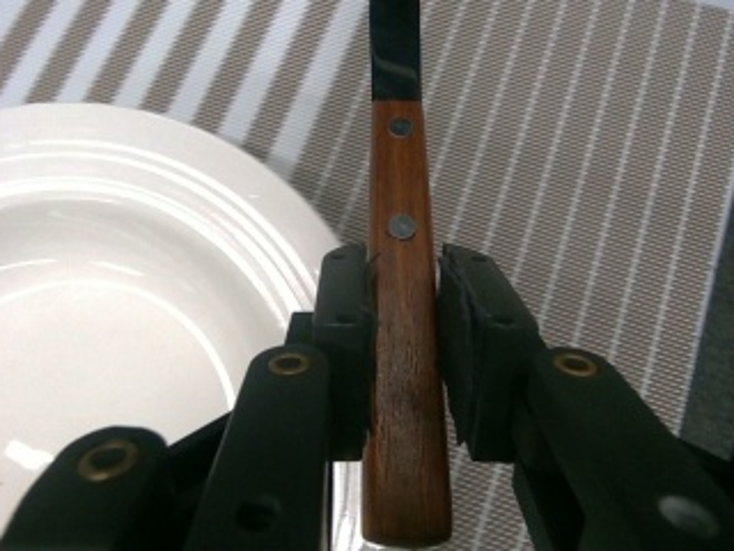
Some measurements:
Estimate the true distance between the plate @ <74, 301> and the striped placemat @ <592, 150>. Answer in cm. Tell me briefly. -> Roughly 19.1 cm in a straight line.
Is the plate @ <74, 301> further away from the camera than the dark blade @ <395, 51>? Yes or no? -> yes
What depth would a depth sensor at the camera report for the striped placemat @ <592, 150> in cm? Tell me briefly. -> About 18.5 cm.
